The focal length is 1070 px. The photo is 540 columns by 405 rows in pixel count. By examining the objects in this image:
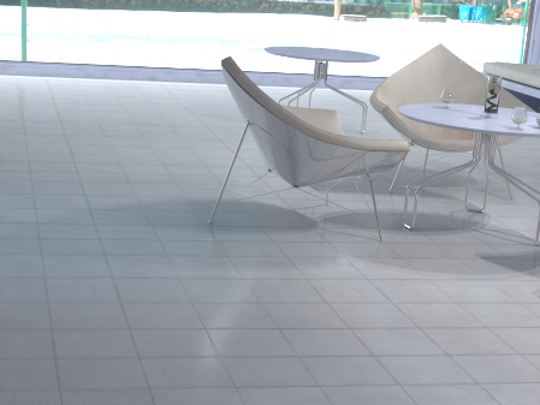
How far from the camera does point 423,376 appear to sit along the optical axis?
10.7 feet

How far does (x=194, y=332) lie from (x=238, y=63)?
8165 millimetres

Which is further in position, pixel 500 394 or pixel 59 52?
pixel 59 52

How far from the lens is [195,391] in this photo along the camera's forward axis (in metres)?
3.01

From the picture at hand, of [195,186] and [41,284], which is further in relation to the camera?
[195,186]

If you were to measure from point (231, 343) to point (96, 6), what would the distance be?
8.06 metres

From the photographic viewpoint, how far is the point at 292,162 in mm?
4644

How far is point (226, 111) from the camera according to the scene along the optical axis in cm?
816

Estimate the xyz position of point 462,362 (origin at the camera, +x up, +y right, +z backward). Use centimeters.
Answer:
(-51, 61, -342)

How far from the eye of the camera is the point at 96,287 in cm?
382

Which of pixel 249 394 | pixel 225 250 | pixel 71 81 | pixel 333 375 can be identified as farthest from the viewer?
pixel 71 81

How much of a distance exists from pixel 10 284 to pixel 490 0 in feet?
30.1

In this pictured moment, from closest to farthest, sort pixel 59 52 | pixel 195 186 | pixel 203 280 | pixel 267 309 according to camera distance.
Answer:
pixel 267 309 < pixel 203 280 < pixel 195 186 < pixel 59 52

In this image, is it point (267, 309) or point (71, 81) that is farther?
point (71, 81)

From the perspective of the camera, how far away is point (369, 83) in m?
10.1

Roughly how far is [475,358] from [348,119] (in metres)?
4.88

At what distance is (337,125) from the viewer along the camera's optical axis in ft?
17.4

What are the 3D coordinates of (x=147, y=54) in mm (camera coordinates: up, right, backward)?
(1554, -1290, -11147)

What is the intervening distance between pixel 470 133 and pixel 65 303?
3.18m

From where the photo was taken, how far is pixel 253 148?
265 inches

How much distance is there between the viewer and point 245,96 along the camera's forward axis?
4.62m

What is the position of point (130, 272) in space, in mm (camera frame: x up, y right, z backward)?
(-266, -532, -4034)

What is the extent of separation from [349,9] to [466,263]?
740cm
